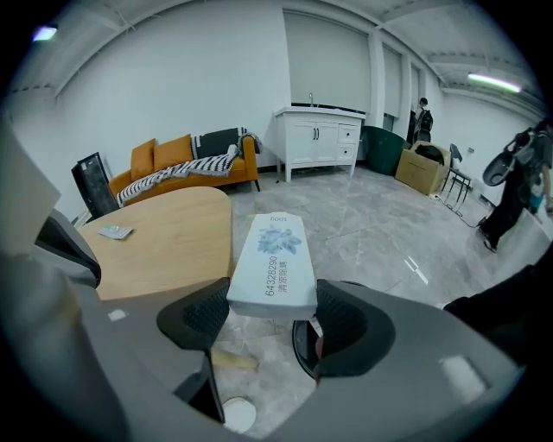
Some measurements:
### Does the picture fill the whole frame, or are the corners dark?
The corners are dark, as the wide fisheye view doesn't reach them.

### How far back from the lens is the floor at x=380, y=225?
~31.9 inches

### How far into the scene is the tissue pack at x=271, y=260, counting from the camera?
~4.1 inches

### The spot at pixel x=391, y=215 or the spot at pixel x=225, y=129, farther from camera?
The spot at pixel x=225, y=129

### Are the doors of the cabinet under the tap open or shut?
Shut

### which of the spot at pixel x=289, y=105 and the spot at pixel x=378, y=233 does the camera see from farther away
The spot at pixel x=289, y=105

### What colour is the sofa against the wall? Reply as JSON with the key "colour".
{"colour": "orange"}

